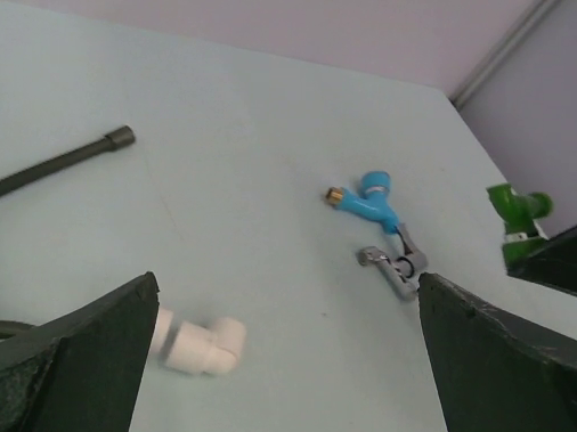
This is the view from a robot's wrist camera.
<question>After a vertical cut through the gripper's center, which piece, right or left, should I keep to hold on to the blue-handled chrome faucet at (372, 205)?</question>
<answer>right</answer>
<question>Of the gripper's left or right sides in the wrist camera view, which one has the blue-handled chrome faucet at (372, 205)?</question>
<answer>right</answer>
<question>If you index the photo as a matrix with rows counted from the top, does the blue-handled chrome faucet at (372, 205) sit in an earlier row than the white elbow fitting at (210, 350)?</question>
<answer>yes</answer>
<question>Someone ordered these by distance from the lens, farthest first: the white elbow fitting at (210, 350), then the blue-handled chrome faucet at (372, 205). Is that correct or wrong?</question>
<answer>wrong</answer>
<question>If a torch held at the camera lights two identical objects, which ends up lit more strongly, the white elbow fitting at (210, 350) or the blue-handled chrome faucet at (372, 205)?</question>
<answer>the white elbow fitting</answer>
